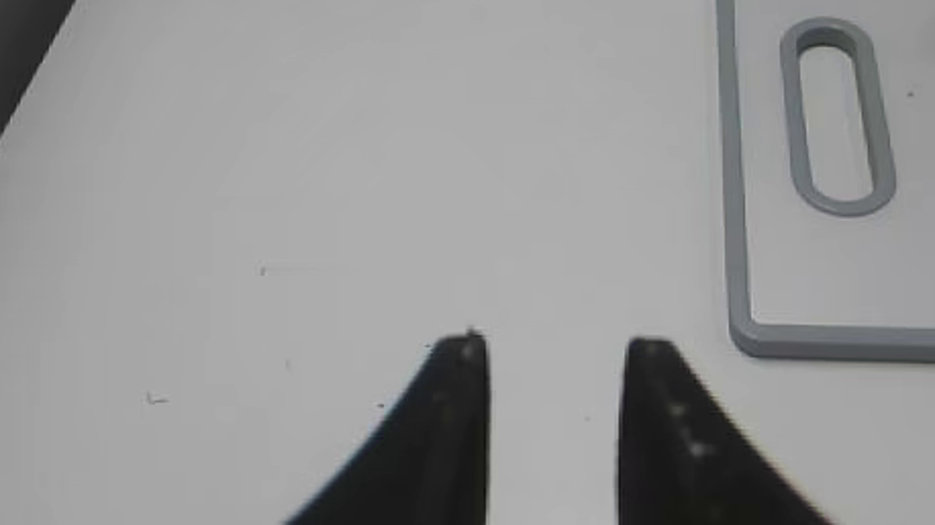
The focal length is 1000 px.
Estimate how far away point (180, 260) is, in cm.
43.9
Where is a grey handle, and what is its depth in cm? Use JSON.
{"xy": [813, 33], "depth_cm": 46.8}
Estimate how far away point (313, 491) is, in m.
0.362
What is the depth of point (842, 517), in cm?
32.9
